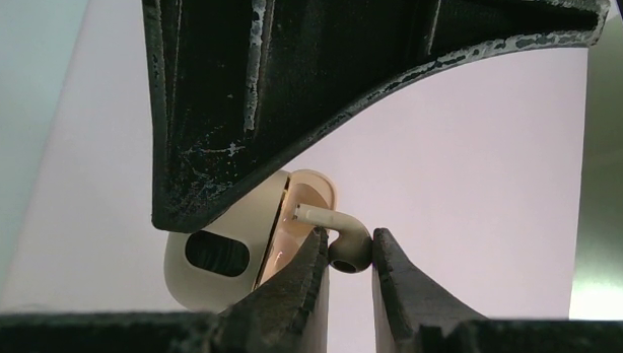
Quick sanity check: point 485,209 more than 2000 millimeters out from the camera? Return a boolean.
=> False
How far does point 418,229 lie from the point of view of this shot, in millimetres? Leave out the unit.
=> 737
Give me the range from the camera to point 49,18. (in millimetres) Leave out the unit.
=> 622
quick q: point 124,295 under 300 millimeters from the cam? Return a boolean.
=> False
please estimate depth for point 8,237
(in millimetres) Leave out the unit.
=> 635
